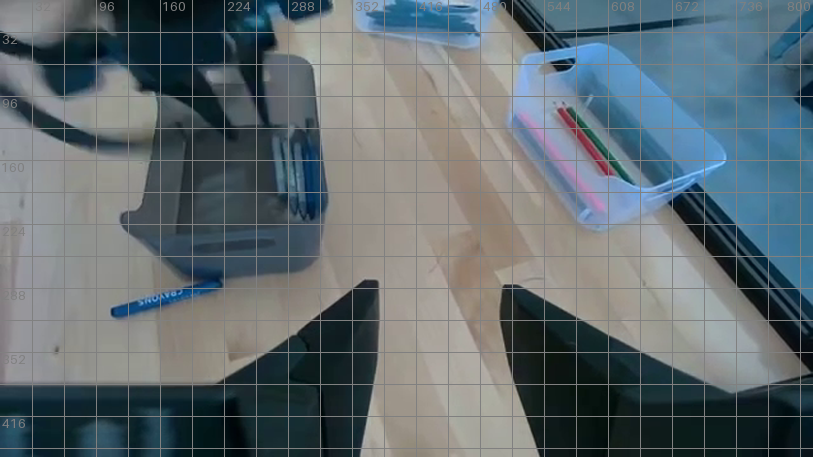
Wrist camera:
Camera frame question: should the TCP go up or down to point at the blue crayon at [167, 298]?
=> down
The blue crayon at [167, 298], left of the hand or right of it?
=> left
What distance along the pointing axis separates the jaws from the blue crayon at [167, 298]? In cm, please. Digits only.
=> 19
